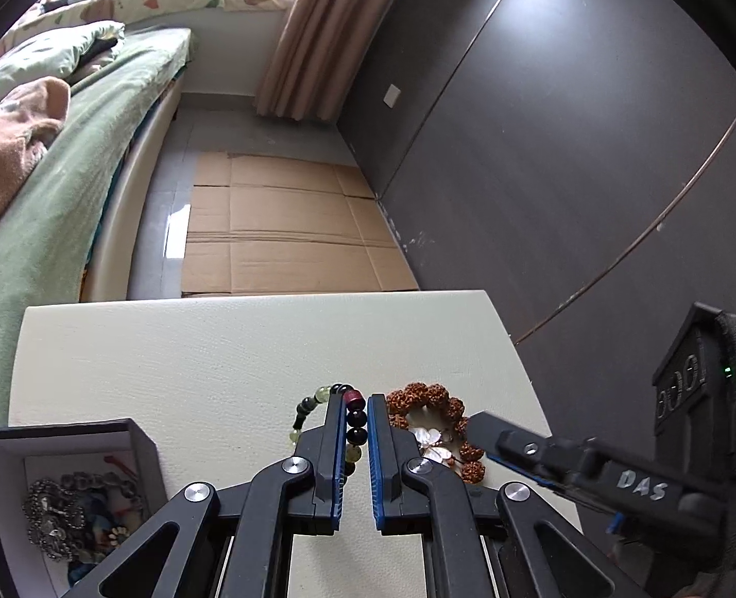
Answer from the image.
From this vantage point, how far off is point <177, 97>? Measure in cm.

About 92.0 cm.

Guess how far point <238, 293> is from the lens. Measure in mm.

About 734 mm.

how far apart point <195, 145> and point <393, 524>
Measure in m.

About 1.355 m.

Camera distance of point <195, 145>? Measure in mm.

About 1020 mm.

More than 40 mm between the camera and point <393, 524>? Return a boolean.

True

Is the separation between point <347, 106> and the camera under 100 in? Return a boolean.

True

